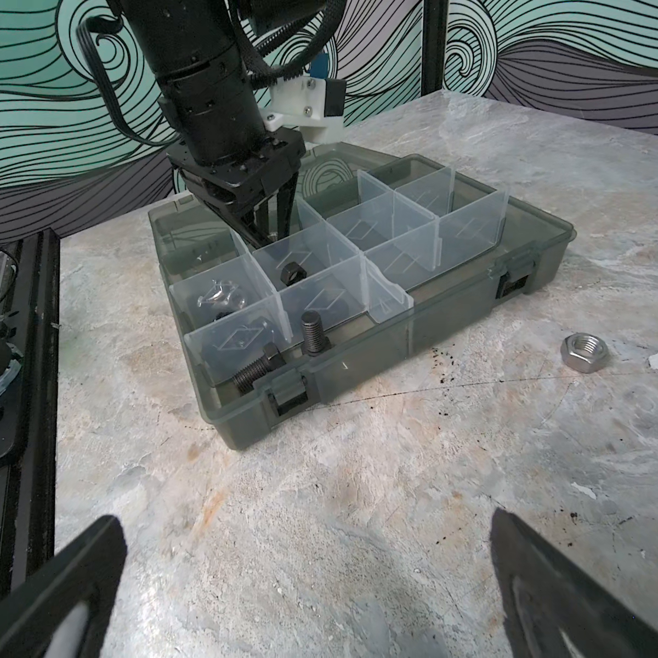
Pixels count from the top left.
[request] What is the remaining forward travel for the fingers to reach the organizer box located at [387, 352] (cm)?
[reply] 16
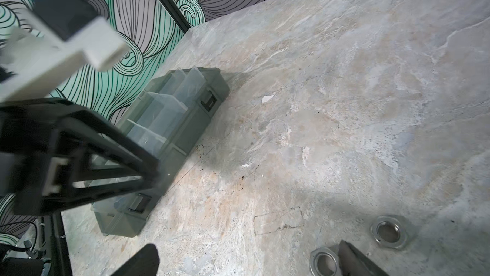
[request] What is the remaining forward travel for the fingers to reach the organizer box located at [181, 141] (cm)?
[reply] 22
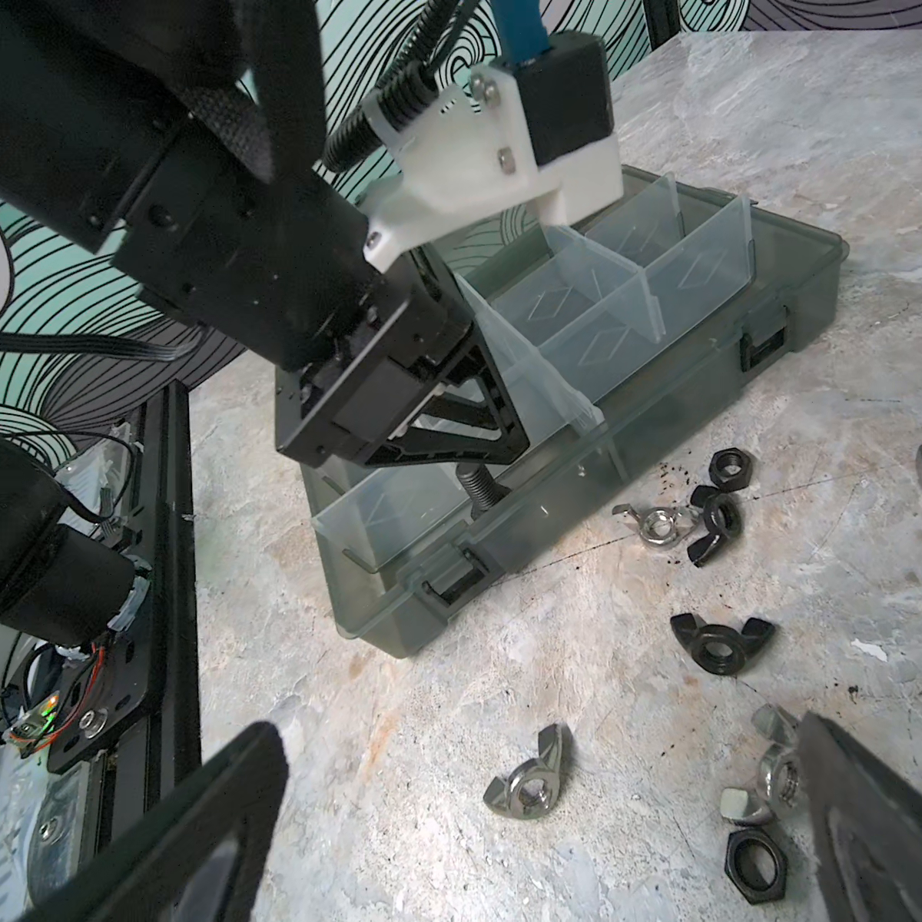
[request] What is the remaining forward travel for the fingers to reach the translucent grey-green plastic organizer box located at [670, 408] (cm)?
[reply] 18
